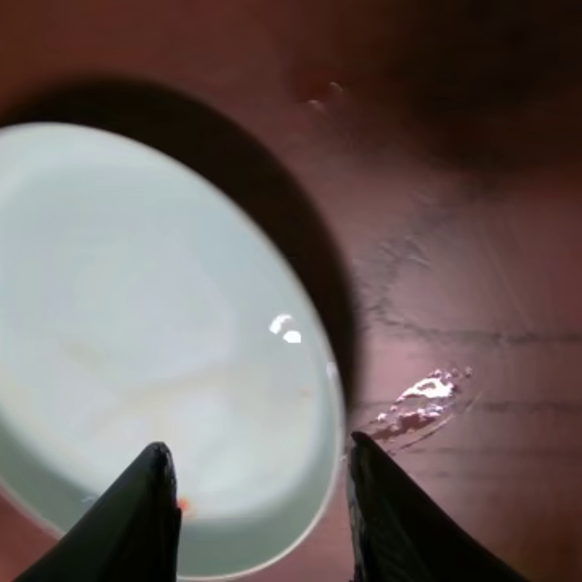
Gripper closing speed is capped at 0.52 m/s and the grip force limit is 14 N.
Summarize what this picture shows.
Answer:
A pale, shallow dish with faint smudges sits on a worn reddish-brown surface, with two black gripper fingers reaching in from the bottom edge.
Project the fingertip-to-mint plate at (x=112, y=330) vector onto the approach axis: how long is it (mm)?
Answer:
101 mm from the fingertips.
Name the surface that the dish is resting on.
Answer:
a reddish-brown, glossy surface
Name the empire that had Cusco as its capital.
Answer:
the Inca Empire
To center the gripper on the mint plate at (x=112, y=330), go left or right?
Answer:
Left, no doubt.
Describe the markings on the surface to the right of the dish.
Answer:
It has dark, uneven streaks and scuffs, along with a shiny, wrinkled patch that catches the light.
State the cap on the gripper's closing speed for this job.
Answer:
The gripper's closing speed is capped at 0.52 m/s.
